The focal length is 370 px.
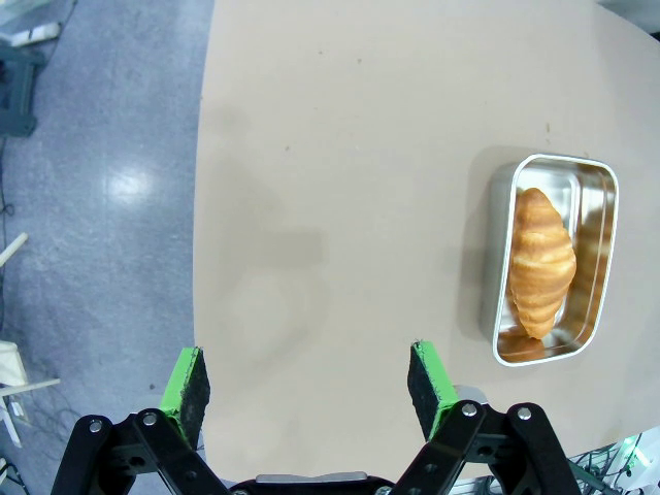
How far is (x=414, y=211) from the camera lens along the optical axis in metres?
0.315

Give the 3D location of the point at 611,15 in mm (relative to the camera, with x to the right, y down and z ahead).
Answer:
(320, -270, 272)

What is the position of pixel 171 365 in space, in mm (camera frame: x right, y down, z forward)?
(-586, 417, 1259)

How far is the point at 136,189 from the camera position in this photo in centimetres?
110.1

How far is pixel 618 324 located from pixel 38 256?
166.6cm

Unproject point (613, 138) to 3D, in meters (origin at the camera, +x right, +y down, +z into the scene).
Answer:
(0.306, -0.123, 0.308)

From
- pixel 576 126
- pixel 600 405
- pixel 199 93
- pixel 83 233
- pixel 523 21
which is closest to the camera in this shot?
pixel 523 21

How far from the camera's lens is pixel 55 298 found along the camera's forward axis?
3.842 feet

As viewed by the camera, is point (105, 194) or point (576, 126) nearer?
point (576, 126)

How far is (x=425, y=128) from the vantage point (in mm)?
299

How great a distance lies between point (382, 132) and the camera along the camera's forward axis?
0.977 feet

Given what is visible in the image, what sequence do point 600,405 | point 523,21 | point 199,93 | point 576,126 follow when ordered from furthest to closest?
1. point 199,93
2. point 600,405
3. point 576,126
4. point 523,21

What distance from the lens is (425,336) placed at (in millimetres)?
346

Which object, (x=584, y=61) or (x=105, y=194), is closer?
(x=584, y=61)

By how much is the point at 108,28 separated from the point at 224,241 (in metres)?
1.201

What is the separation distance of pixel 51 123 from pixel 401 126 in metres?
1.329

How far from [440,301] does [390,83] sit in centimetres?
20.1

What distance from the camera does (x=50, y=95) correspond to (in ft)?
3.250

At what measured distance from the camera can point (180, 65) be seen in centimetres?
101.7

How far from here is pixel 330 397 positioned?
356 mm

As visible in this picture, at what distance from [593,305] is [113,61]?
4.549ft

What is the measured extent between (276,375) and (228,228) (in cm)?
14.8

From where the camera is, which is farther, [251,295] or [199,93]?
[199,93]
